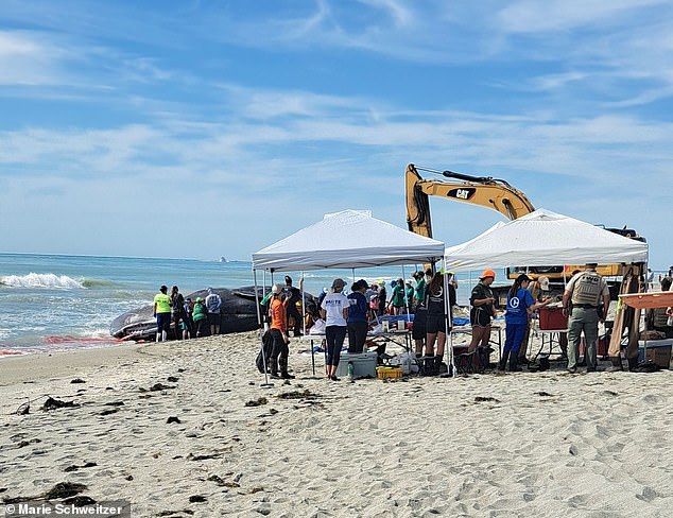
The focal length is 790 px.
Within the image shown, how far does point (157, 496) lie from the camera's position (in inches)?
226

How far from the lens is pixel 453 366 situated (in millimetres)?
11195

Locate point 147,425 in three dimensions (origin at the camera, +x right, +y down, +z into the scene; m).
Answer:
(-2.04, 1.79, 8.48)

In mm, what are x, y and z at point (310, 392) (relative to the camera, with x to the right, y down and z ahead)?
(-345, 1766, 10422)

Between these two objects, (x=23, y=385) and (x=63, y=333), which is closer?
(x=23, y=385)

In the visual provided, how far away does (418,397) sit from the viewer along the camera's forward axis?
9391mm

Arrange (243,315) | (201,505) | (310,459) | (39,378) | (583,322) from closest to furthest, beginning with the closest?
(201,505) → (310,459) → (583,322) → (39,378) → (243,315)

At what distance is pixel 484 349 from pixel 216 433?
519 cm

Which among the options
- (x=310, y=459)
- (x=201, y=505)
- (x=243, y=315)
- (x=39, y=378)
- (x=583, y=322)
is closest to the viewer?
(x=201, y=505)

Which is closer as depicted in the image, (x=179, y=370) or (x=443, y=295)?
(x=443, y=295)

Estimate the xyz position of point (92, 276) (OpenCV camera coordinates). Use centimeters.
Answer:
(-2014, 145, 6500)

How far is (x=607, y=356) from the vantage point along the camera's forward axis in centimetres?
1195

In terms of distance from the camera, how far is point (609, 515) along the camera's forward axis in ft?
15.9

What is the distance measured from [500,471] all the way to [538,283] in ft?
28.4

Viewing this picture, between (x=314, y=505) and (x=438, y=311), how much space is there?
6460 millimetres

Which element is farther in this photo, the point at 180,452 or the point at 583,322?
the point at 583,322

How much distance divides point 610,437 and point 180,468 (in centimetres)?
362

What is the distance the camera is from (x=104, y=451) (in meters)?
7.21

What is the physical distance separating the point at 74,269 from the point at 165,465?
76.5 meters

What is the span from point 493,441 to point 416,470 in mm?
1088

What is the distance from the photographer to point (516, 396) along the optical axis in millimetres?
9023

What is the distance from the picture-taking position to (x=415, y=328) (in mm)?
12094

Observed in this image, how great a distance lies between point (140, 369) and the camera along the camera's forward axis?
1453 cm
